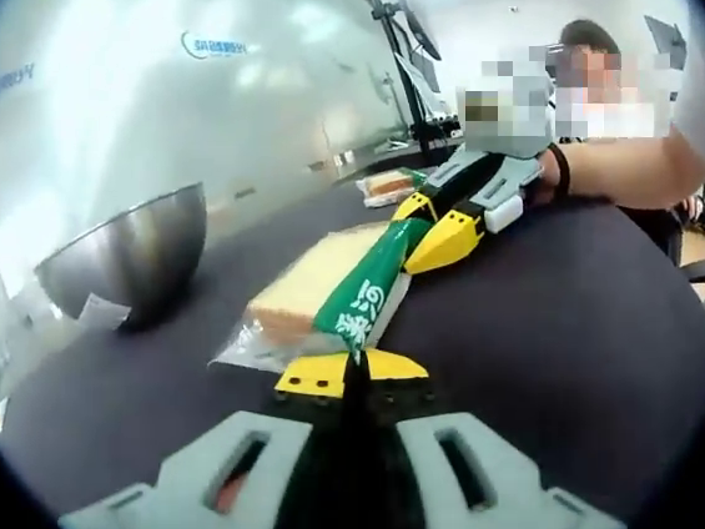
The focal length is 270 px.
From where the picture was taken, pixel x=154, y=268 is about 21.2 centimetres away.
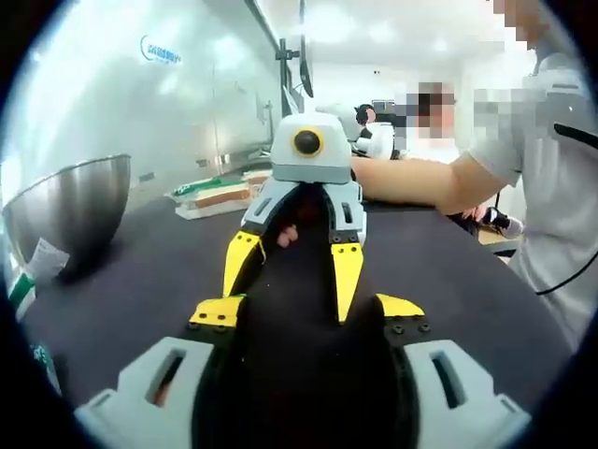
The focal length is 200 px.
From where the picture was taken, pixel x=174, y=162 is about 58.7 centimetres away.
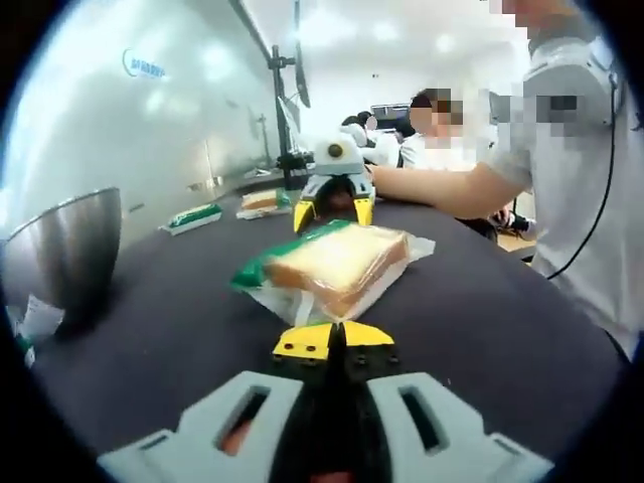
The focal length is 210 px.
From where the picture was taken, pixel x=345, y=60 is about 269.8 centimetres away.
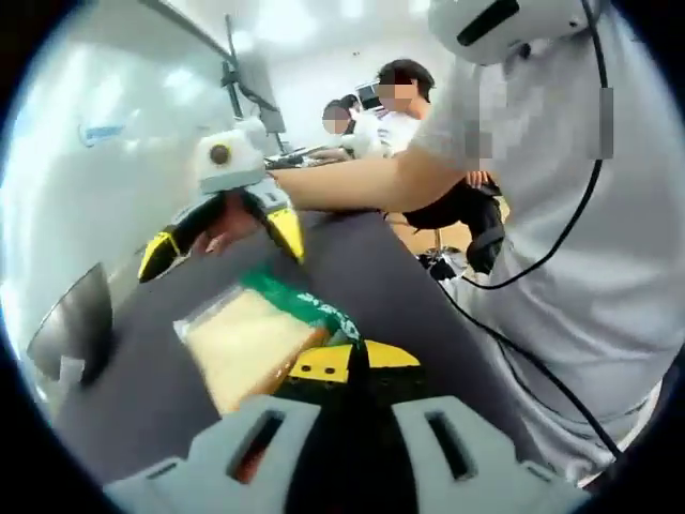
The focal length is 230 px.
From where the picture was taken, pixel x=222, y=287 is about 27.5 centimetres away.
